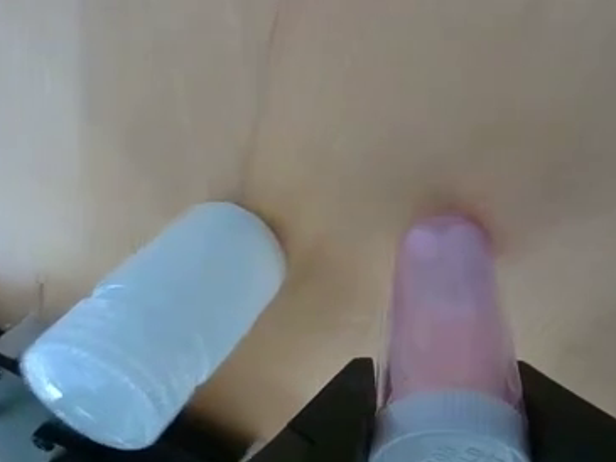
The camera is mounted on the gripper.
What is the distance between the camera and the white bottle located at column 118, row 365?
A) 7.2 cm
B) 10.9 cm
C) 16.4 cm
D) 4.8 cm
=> B)
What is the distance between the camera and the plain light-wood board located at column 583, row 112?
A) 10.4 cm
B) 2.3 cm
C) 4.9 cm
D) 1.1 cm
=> A)
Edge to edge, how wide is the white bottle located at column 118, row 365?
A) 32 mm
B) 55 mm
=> A)
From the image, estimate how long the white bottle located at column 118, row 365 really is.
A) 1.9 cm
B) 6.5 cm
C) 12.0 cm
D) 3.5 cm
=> B)
